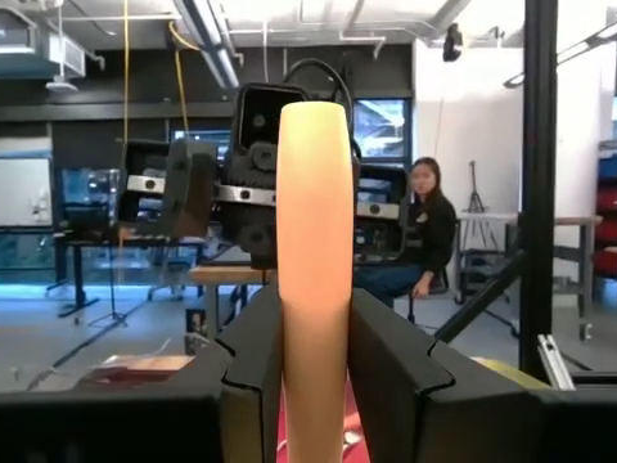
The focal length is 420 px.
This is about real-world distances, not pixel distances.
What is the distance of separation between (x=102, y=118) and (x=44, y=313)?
2.084 metres

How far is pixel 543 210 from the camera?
2.088ft

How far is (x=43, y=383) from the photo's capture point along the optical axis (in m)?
2.422

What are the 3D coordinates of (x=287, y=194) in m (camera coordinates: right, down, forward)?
(-0.005, -0.008, 0.096)

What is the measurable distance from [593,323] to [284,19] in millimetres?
3916

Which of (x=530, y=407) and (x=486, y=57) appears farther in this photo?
(x=486, y=57)

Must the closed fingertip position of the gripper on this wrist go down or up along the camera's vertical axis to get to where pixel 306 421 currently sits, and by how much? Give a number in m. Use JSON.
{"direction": "down", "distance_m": 0.025}

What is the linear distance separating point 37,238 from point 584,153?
5443mm

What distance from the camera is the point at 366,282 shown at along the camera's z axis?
7.513ft

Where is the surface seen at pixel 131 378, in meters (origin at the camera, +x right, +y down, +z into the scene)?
(-0.300, 0.250, 0.679)

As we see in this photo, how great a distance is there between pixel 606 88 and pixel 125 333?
188.96 inches

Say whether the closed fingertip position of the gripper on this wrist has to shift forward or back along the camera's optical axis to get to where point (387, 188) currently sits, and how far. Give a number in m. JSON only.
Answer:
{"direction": "forward", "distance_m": 0.149}

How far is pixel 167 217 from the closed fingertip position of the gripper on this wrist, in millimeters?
147

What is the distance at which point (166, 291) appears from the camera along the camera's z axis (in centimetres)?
430.2

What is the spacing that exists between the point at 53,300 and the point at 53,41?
2562mm

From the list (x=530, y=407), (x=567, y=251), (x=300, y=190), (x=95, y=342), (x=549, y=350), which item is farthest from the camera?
(x=567, y=251)

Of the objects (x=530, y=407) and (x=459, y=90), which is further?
(x=459, y=90)

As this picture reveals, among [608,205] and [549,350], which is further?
[608,205]

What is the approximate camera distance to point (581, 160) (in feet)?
12.786

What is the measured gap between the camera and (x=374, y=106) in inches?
191.88

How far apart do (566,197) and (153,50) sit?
14.074 ft

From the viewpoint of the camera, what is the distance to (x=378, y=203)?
25.4cm

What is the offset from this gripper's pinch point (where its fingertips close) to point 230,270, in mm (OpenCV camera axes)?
(-364, 161, 1794)

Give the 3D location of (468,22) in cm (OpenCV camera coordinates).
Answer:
(159.7, -210.1, 431.6)

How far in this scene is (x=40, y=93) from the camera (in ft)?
13.791

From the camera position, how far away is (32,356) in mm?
2828

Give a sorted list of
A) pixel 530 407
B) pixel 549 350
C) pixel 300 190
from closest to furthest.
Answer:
pixel 530 407, pixel 300 190, pixel 549 350
